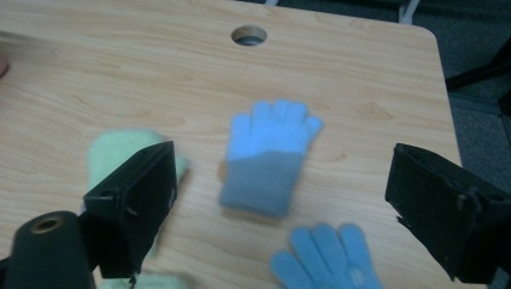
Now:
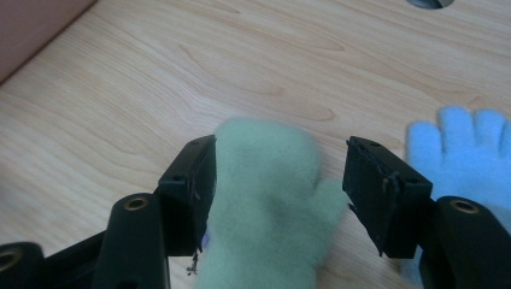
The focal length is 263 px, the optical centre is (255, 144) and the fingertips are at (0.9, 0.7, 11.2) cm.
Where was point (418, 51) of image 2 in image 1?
[242, 72]
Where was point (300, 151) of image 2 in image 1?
[148, 141]
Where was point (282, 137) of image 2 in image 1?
[135, 136]
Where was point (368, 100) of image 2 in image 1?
[207, 107]
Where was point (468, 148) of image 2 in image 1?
[264, 123]
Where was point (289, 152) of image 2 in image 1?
[140, 143]
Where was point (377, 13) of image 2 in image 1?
[216, 53]
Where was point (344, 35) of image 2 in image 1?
[193, 70]
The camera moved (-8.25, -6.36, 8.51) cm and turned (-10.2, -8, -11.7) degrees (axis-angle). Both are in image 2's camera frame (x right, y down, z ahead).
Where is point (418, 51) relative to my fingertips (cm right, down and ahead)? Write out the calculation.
Same point in image 1: (242, 72)
Lens distortion: small
With the camera's turn undone = (242, 72) rotated by (10.2, 8, 11.7) degrees = (300, 21)
Disparity in x = 300 - 418 = -118 px
Pixels from centre = 300 - 255 = 45 px
Depth = (focal length * move right - pixels from centre * move ahead) / disparity = (263 * (-8.25) - 45 * 8.51) / (-118) = (-2169.75 - 382.95) / (-118) = -2552.7 / (-118) = 21.6 cm
Right of the camera ~ 13.6 cm
Down from the camera ~ -7.7 cm
From the fingertips = (right, down, depth) - fingertips = (13.6, -7.7, 21.6) - (0.9, 0.7, 11.2) = (12.7, -8.4, 10.4) cm
Between the fingers? no
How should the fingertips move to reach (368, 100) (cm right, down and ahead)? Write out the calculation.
Same point in image 1: (207, 107)
Lens distortion: small
With the camera's turn undone = (207, 107) rotated by (10.2, 8, 11.7) degrees = (256, 53)
Disparity in x = 256 - 368 = -112 px
Pixels from centre = 256 - 255 = 1 px
Depth = (focal length * move right - pixels from centre * move ahead) / disparity = (263 * (-8.25) - 1 * 8.51) / (-112) = (-2169.75 - 8.51) / (-112) = -2178.26 / (-112) = 19.4 cm
Right of the camera = (x - centre x) * depth / focal length = (368 - 255) * 19.4 / 263 = 8.3 cm
Down from the camera = (y - centre y) * depth / focal length = (100 - 144) * 19.4 / 263 = -3.2 cm
From the fingertips = (right, down, depth) - fingertips = (8.3, -3.2, 19.4) - (0.9, 0.7, 11.2) = (7.4, -3.9, 8.2) cm
Between the fingers? no
